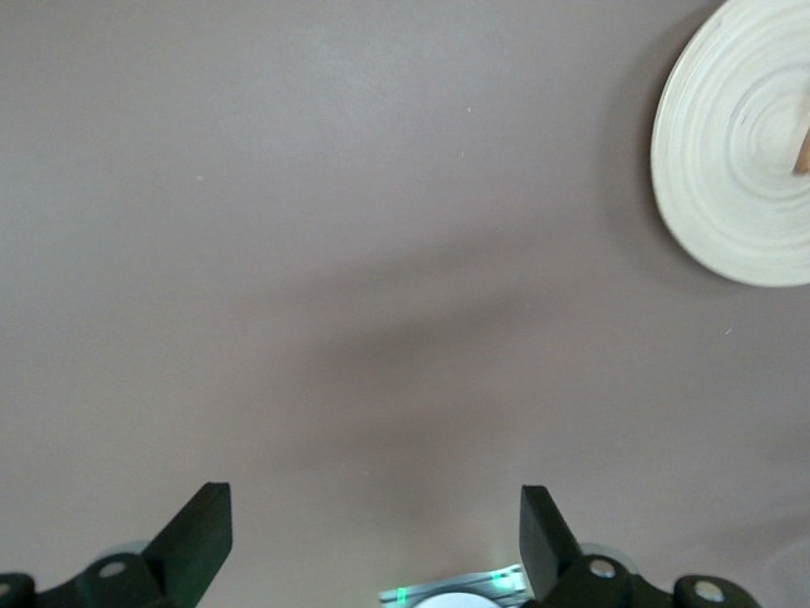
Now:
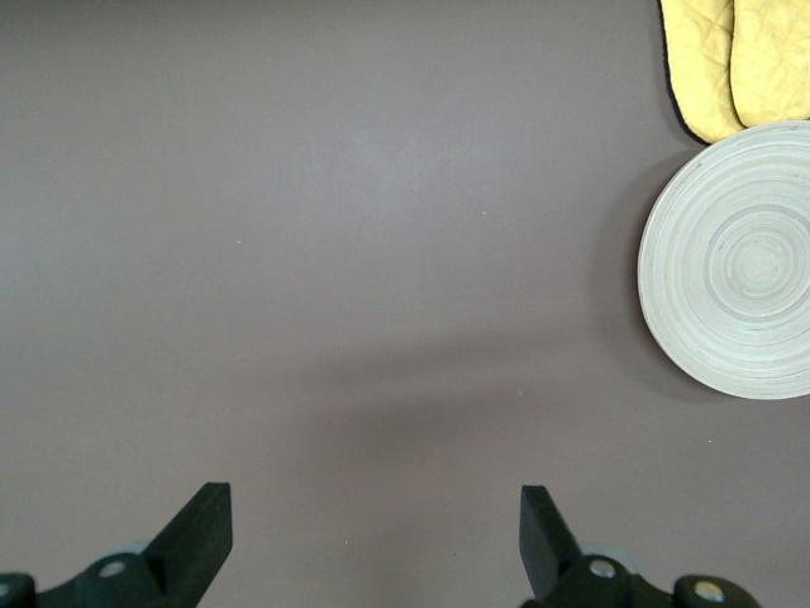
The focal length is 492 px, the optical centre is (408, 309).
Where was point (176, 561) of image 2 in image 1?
on the gripper
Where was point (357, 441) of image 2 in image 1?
[361, 375]
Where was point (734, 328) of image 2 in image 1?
[757, 212]
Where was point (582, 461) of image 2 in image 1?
[597, 370]
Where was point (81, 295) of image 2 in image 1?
[39, 256]
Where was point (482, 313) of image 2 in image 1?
[479, 225]
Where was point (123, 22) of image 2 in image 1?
out of view
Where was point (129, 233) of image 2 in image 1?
[76, 180]
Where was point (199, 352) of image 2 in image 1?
[179, 302]
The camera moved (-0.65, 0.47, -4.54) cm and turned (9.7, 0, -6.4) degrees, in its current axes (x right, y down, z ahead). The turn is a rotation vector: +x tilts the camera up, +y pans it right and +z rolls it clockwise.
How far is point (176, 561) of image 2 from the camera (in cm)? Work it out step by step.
Match in image 1: it moves with the camera, so can't triangulate
Depth by eye ≈ 11.6 cm
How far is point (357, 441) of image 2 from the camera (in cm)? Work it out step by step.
Match in image 1: (361, 375)
Lens distortion: small
Without the rotation = (361, 375) rotated by (-9.7, 0, 6.4) degrees = (347, 456)
Shift in y = 456 − 441 = 15 px
Pixels from centre = 456 − 309 = 147 px
Depth = (focal length × move down − pixels from centre × move ahead) / shift = (492 × 0.47 − 147 × (-4.54)) / 15 = (231.24 − (-667.38)) / 15 = 898.62 / 15 = 59.9 cm
